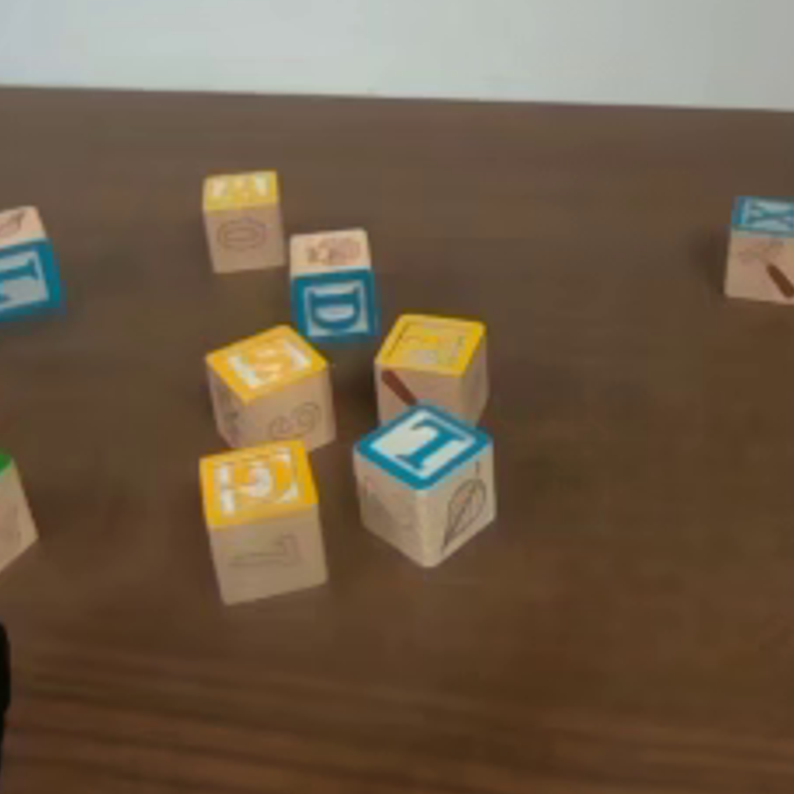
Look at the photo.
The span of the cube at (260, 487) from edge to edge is 29 mm.
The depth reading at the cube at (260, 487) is 317 mm.
